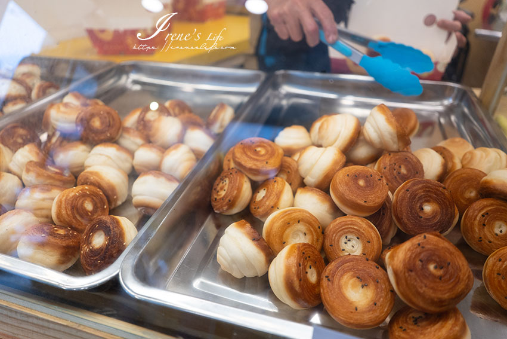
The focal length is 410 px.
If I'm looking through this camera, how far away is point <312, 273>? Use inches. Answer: 12.5 inches.
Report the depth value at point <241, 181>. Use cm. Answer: 39.1 centimetres.
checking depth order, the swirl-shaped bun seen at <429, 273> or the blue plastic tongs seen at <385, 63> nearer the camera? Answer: The swirl-shaped bun.
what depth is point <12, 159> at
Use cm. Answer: 43.7 centimetres.
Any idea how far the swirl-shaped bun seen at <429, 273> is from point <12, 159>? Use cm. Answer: 41.4 centimetres.
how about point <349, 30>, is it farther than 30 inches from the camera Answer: No.
